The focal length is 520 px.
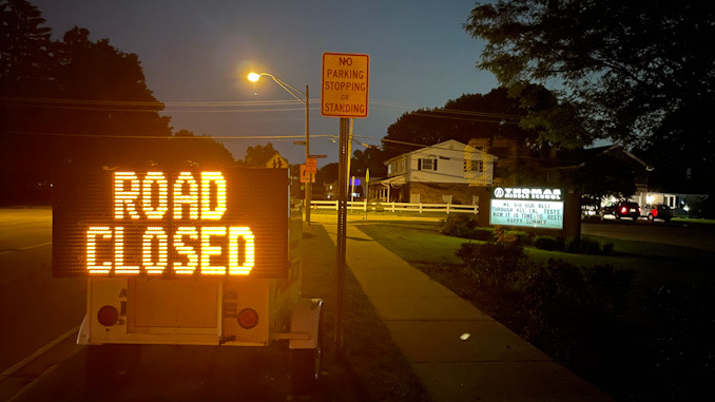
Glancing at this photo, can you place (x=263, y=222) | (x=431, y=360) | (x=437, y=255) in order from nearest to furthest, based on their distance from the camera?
(x=263, y=222)
(x=431, y=360)
(x=437, y=255)

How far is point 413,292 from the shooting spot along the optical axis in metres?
9.33

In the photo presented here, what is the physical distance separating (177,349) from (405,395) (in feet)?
9.69

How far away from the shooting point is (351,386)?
5.00 meters

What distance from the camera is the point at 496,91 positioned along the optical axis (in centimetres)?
7269

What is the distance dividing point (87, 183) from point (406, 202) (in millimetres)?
49878

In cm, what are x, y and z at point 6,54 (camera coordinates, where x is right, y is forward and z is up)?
(-3741, 5581, 1564)

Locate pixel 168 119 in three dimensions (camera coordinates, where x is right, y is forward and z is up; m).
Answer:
(-21.24, 58.69, 9.11)

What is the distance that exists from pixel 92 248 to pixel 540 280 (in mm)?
5961

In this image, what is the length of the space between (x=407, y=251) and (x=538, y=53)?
26.5ft

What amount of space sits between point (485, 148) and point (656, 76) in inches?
418

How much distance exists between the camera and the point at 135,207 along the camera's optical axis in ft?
12.6

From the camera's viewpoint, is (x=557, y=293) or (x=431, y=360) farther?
(x=557, y=293)

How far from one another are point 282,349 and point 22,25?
66.5 metres

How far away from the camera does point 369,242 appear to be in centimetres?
1858

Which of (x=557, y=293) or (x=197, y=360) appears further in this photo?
(x=557, y=293)

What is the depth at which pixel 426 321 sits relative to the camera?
734 cm

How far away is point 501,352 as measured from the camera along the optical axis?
5965 millimetres

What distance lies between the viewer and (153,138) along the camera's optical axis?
5334 cm

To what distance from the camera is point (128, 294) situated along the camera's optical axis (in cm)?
409

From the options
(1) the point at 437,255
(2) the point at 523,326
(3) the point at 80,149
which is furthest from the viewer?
(3) the point at 80,149

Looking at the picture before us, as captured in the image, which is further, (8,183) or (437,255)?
(8,183)

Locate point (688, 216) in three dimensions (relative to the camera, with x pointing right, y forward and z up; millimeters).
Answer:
(37148, 58781, -1777)
